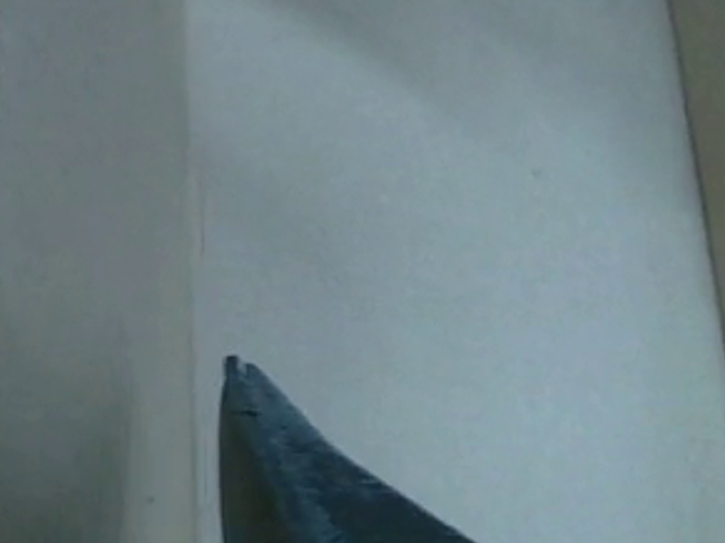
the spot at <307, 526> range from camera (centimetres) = 9
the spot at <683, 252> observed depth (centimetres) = 29
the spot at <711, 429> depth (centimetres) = 28
